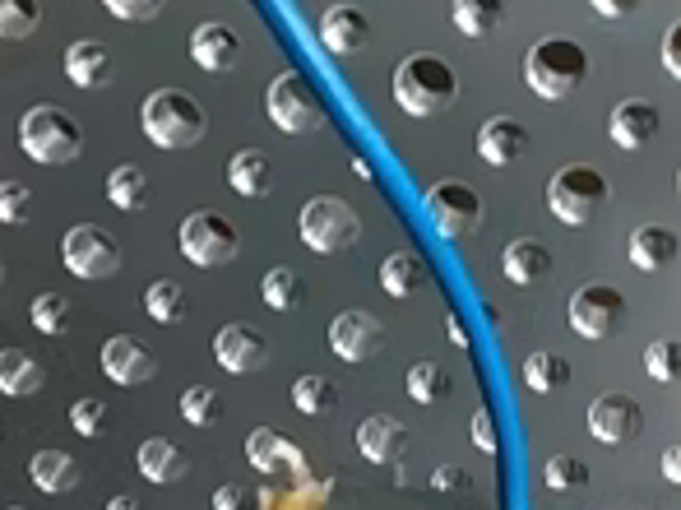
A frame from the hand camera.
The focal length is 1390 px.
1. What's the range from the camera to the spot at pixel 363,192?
22.0 centimetres.
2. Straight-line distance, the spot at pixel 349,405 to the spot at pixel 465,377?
2.1 centimetres.
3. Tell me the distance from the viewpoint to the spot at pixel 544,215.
21.4 centimetres.
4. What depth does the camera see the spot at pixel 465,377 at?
22.9 centimetres.
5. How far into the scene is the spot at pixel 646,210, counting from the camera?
21.0 centimetres.
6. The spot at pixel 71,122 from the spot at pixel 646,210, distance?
9.0 centimetres.
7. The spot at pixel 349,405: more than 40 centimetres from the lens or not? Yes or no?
No.
